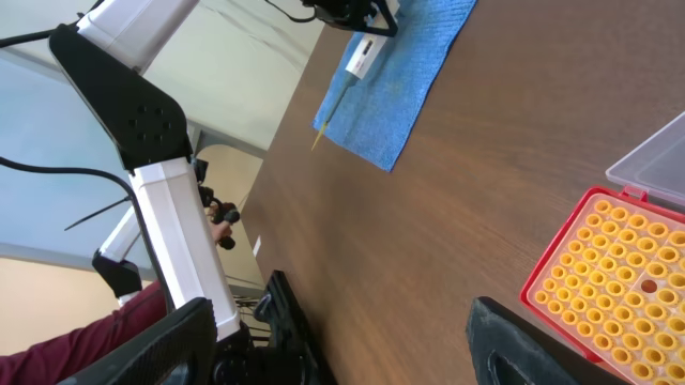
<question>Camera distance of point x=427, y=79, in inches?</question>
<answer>17.8 inches, roughly.</answer>
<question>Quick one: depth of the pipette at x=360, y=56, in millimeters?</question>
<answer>Looks like 538 millimeters.</answer>
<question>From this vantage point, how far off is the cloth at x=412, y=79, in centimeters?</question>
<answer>The depth is 47.9 centimeters.</answer>
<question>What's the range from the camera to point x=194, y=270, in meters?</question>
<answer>It's about 0.376 meters away.</answer>
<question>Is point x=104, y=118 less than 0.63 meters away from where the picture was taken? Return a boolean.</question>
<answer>true</answer>
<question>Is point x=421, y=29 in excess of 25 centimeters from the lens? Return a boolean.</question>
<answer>true</answer>
